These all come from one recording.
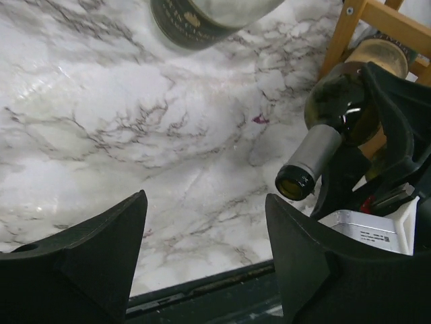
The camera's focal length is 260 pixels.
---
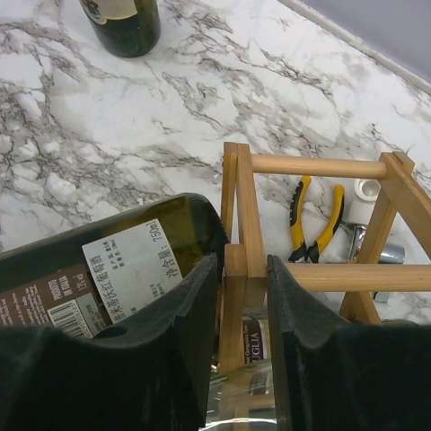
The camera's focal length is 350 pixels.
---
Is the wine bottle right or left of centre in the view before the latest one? right
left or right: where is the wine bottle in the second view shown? left
